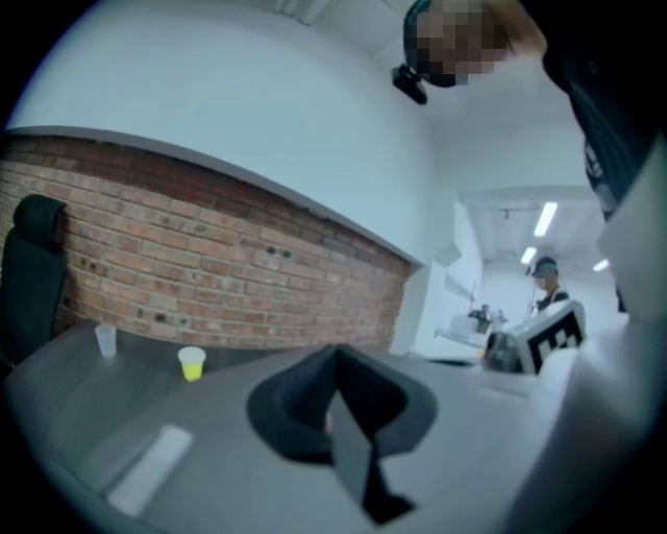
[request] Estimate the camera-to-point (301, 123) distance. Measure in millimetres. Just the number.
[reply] 492
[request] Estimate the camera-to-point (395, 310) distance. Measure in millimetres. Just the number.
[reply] 1186
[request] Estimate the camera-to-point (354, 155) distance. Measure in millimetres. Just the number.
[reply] 658
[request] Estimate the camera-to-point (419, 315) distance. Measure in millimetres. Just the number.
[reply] 1101
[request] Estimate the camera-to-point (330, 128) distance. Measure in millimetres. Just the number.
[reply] 568
